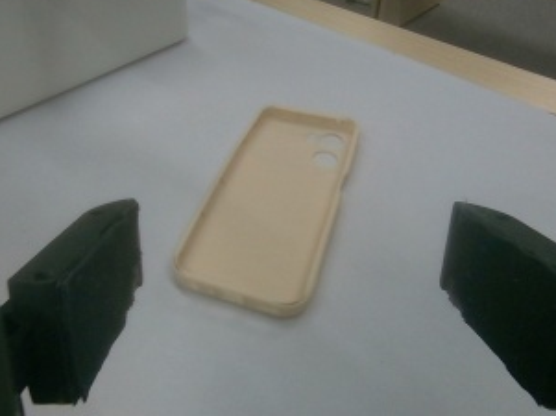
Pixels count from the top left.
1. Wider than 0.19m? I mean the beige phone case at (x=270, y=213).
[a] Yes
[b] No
b
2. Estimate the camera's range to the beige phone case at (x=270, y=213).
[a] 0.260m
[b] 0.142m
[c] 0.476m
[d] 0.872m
a
